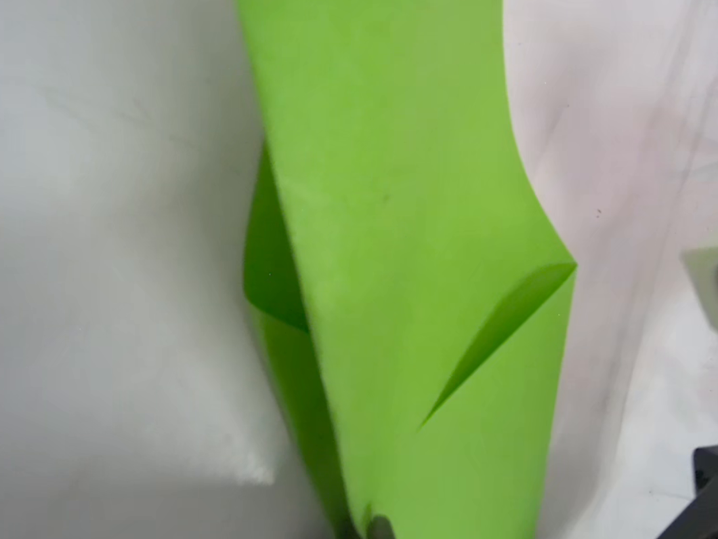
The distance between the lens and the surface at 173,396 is 7 cm.
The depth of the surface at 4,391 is 6 cm.
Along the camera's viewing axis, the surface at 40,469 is 6 cm out.
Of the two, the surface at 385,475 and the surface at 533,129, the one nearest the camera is the surface at 385,475.
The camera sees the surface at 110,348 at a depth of 7 cm.
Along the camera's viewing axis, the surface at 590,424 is 19 cm out.
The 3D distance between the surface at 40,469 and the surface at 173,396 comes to 2 cm.
